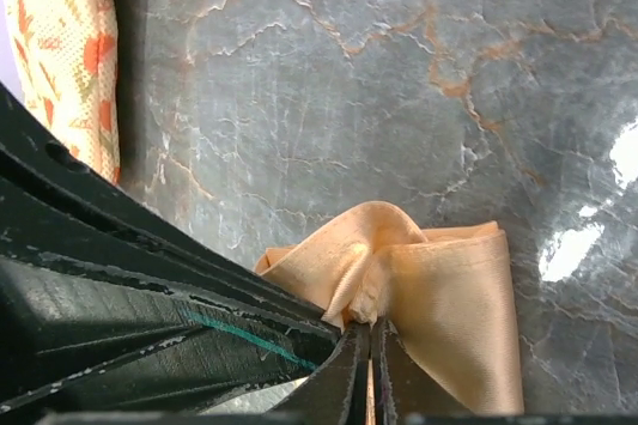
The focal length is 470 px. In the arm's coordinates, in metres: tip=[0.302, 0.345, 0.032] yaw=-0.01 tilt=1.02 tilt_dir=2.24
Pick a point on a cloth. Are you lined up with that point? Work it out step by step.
Cloth: pixel (369, 266)
Spot straight below the gripper: (372, 329)
Gap right in the picture ≈ 0.010 m
Gap up in the picture ≈ 0.022 m
Picture right, in the arm's axes = (cos(yaw), sin(yaw)) = (cos(-0.01), sin(-0.01)) = (1.000, -0.010)
Picture up, in the arm's axes = (-sin(yaw), cos(yaw)) = (0.010, 1.000)
Move = gap right × picture right + gap up × picture up = 0.010 × (1.000, -0.010) + 0.022 × (0.010, 1.000) = (0.010, 0.022) m
Target = tip + move = (0.302, 0.345) + (0.010, 0.022) = (0.312, 0.367) m
Distance to move = √(0.010² + 0.022²) = 0.024 m
Lined up (within 0.02 m)? 0.024 ≥ 0.02, so no
